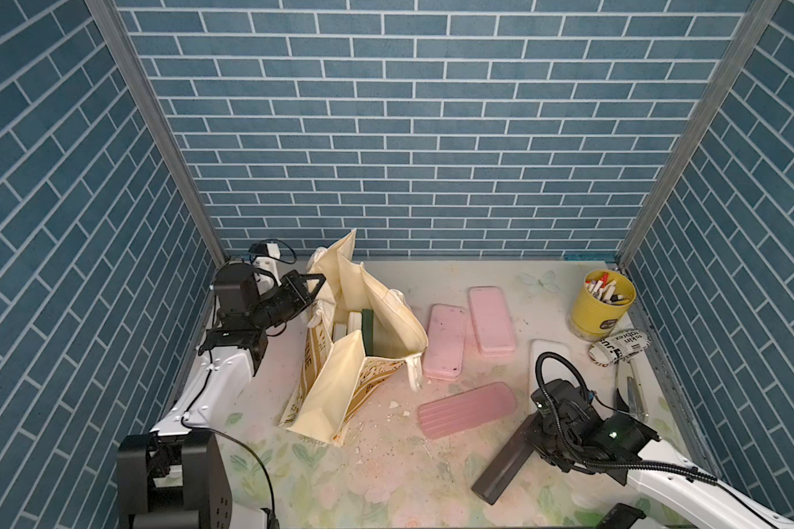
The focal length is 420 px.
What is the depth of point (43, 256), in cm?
65.6
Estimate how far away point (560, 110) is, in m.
0.927
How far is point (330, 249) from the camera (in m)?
0.839
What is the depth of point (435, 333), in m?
1.041
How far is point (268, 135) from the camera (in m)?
0.972
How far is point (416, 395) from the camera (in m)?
0.959
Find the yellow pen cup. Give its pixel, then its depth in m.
(604, 297), 1.015 m
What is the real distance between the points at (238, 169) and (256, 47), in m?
0.300
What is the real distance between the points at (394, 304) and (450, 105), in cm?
46.0
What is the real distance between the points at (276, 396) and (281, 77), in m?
0.688
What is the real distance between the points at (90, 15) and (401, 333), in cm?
80.4
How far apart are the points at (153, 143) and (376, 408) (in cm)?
77.8
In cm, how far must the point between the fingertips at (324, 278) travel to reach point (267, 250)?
12.2
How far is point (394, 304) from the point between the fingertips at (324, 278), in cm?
15.2
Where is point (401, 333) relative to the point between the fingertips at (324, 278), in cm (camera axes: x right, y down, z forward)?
15.4, 10.8, -0.5
